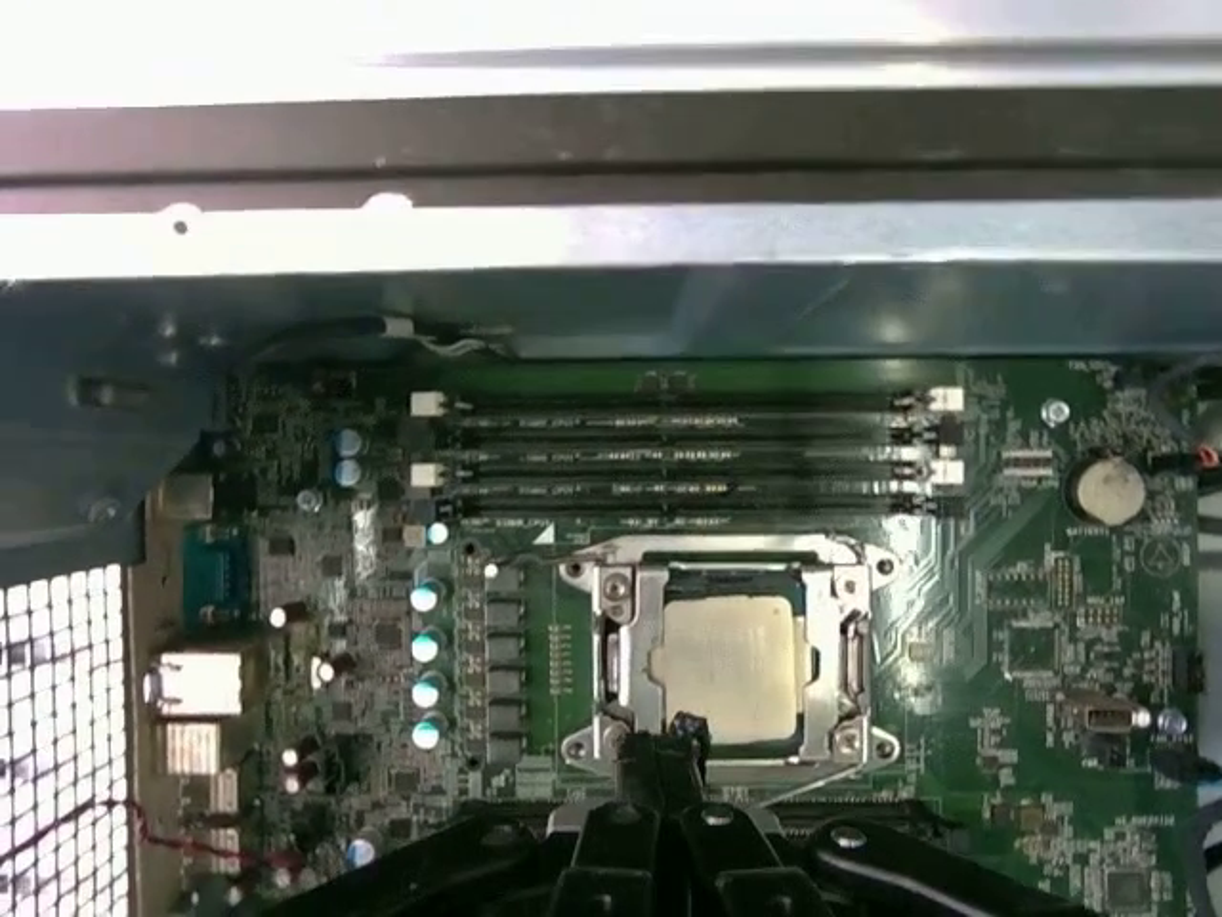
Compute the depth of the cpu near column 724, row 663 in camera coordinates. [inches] The depth is 8.8 in.
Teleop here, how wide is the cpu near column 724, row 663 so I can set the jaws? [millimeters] Maybe 42 mm.
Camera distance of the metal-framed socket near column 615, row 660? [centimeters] Looks like 22.7 cm.
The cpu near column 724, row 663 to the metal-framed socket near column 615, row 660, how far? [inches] I'd say 1.3 in.
